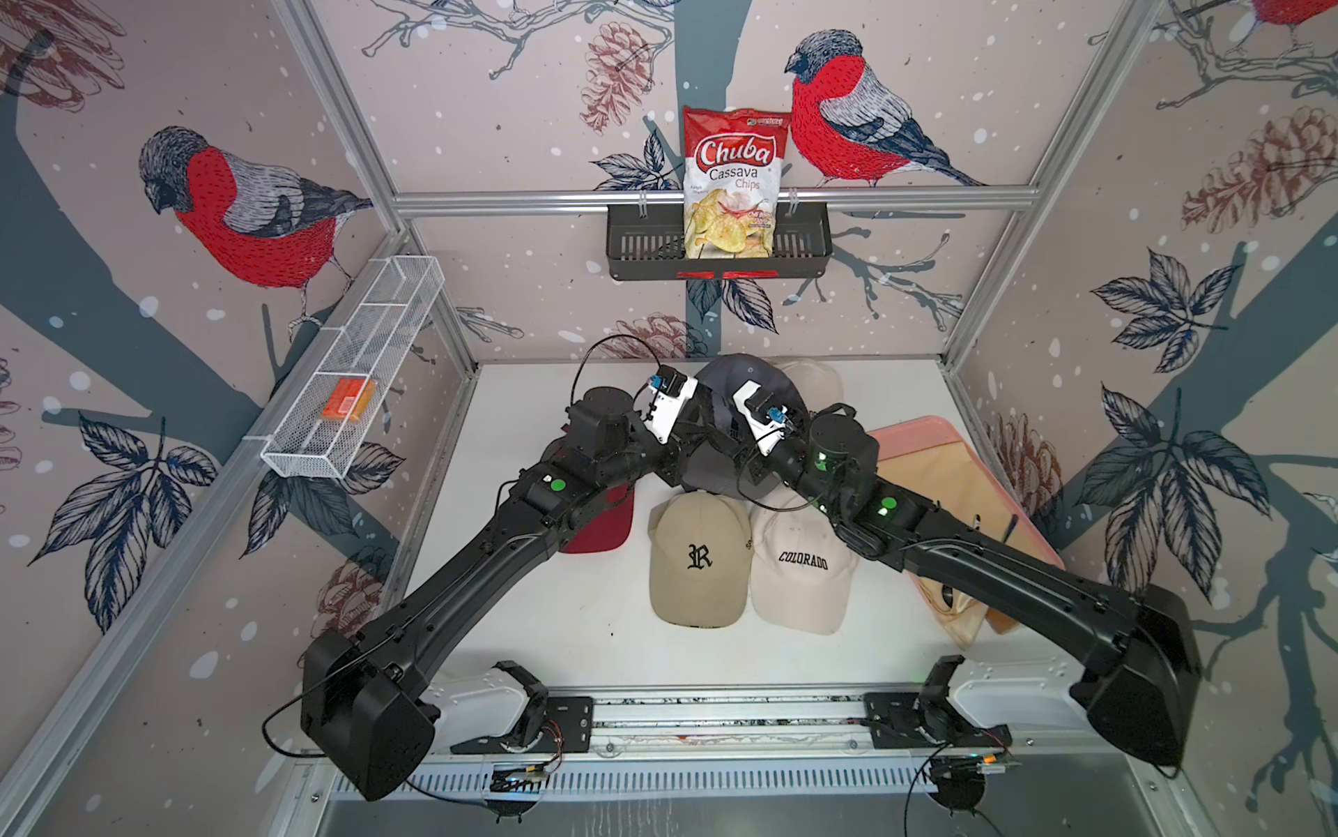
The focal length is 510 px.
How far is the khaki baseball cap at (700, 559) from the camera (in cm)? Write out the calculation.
Endpoints: (649, 559), (750, 559)
Physical size ≈ 17.8 cm
Apparent size = 750 - 649 = 101 px
Depth = focal length × physical size / apparent size = 510 × 17.8 / 101 = 89.9 cm
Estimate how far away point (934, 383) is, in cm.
120.4
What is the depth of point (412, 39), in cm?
77.3
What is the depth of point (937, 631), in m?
0.831
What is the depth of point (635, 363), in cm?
125.6
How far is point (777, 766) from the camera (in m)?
0.717
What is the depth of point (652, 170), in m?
0.947
